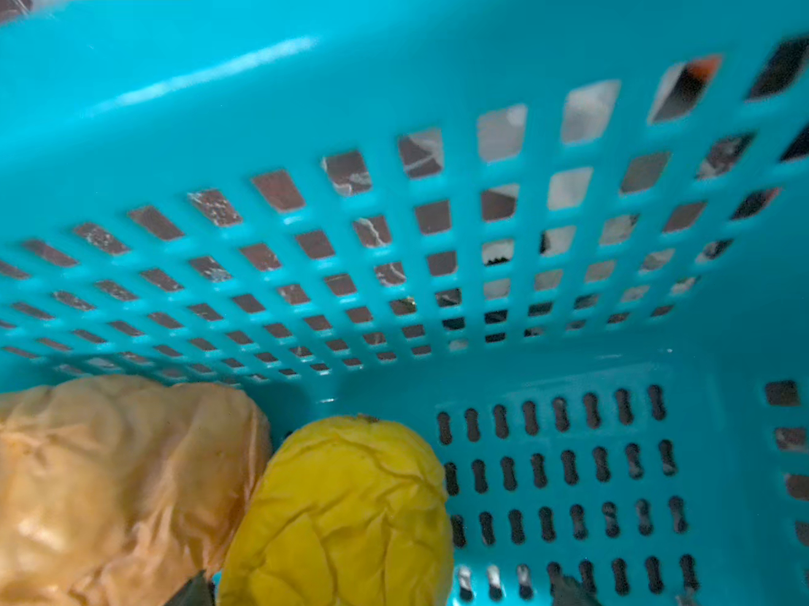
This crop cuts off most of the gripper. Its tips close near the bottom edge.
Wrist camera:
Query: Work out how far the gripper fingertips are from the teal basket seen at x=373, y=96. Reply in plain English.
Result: The distance from the fingertips to the teal basket seen at x=373, y=96 is 9.2 centimeters.
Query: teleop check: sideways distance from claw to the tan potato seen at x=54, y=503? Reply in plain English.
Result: Centering the tool tip on the tan potato seen at x=54, y=503 calls for a sideways translation of 6.7 centimeters left.
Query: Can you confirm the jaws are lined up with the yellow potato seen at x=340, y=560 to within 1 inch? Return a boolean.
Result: True
